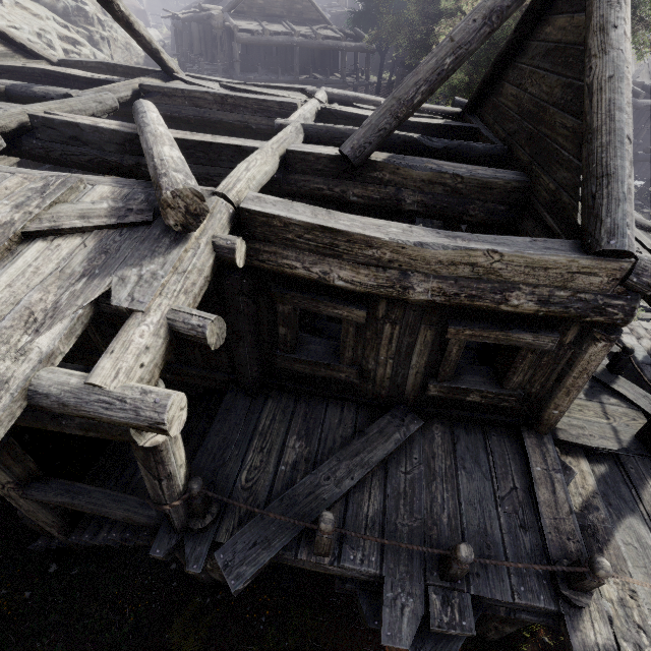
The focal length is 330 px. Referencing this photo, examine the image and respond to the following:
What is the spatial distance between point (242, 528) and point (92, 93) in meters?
9.53

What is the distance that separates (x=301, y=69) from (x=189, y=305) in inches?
1259

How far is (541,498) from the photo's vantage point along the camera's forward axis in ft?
15.0

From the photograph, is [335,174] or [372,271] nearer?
[372,271]

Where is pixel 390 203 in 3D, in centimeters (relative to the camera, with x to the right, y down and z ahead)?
(114, -215, 575)

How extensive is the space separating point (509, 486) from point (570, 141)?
4.88 m

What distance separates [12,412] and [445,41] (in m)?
6.74

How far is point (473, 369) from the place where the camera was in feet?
16.7

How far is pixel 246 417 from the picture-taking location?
5.21 m

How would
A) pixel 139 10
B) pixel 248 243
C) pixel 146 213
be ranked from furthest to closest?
pixel 139 10 > pixel 248 243 > pixel 146 213

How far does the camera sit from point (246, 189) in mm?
4164

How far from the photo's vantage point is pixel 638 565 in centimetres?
429

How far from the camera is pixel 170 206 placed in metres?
3.02

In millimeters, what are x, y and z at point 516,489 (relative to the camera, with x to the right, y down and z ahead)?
(2758, 2376, 4707)

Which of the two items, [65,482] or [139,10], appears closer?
[65,482]

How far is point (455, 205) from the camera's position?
18.4 feet

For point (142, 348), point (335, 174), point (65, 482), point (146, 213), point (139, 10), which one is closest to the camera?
point (142, 348)

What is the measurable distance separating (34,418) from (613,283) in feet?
19.2

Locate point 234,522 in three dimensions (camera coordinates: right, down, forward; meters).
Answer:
(-1.16, 2.51, 4.15)

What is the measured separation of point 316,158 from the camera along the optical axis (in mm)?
5551

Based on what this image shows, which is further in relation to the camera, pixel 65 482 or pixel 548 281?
pixel 65 482

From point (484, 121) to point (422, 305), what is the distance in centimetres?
701

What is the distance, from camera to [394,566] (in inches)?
156
